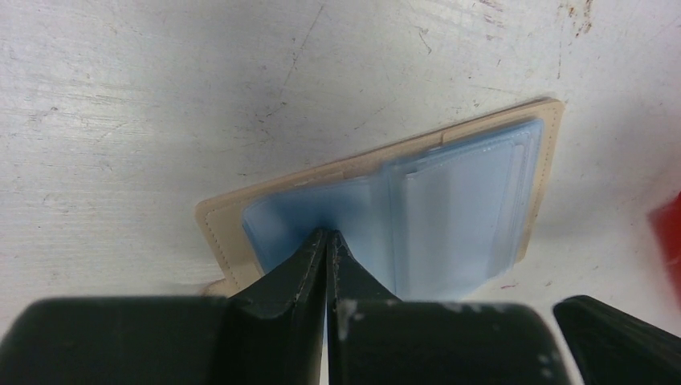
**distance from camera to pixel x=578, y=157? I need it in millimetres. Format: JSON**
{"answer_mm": 181}

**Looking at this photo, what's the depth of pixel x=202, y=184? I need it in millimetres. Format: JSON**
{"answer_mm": 124}

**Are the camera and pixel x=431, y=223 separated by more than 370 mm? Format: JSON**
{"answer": false}

